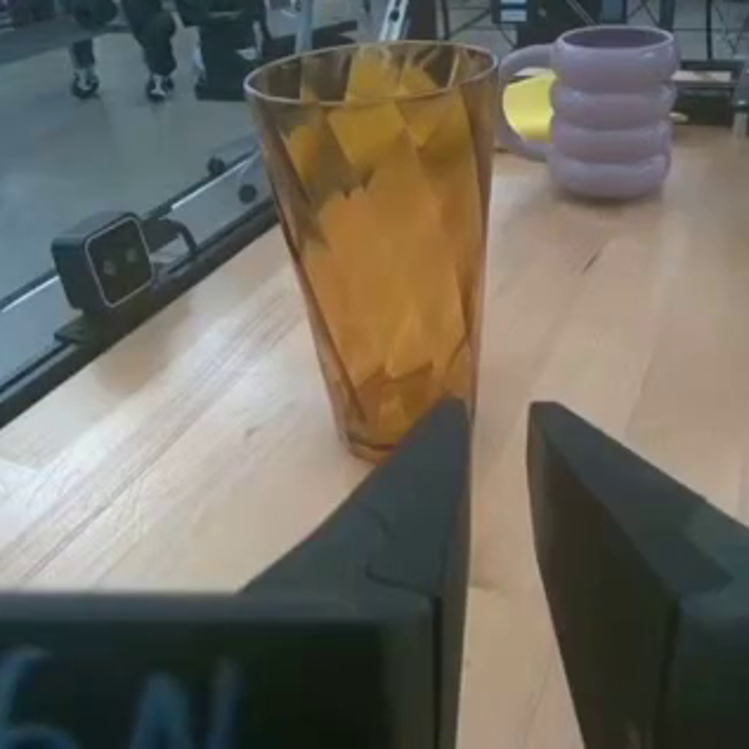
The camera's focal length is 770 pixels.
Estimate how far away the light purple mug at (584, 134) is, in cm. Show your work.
Physical size ≈ 12.1 cm
Edges: (582, 194), (590, 26)
Size in pixels = √((590 − 582)² + (194 − 26)²) = 168 px
Distance from the camera = focal length × physical size / size in pixels = 770 × 12.1 / 168 = 55.5 cm
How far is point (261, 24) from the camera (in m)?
0.88
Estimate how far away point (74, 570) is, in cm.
29.5
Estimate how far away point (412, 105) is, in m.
0.24
